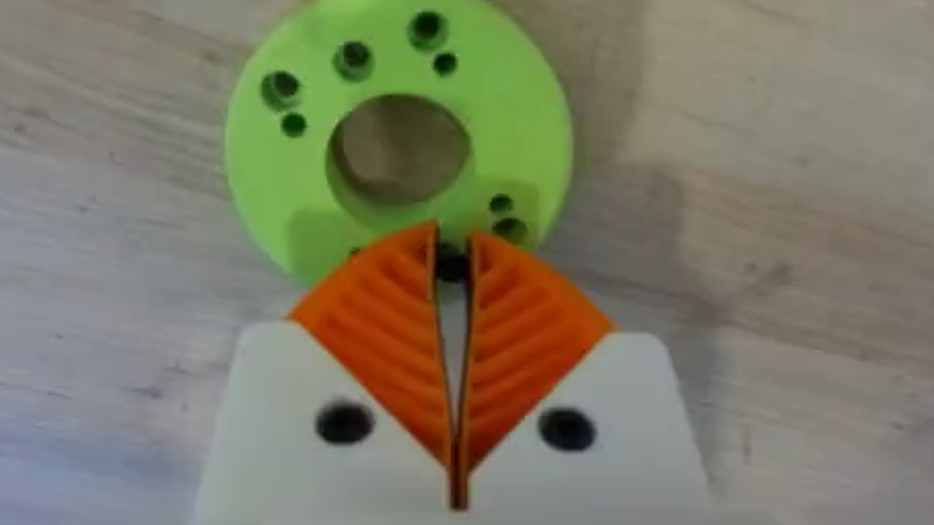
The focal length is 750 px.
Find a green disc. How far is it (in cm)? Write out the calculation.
Position in the image: (400, 36)
Edges: (228, 149), (563, 94)
Size in pixels = sqrt((563 - 228)^2 + (149 - 94)^2) = 339 px
Actual size ≈ 8.6 cm
Depth = focal length * actual size / size in pixels = 750 * 8.6 / 339 = 19.0 cm
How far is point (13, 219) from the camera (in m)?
0.218
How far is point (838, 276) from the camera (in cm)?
23.9
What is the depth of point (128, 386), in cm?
24.5
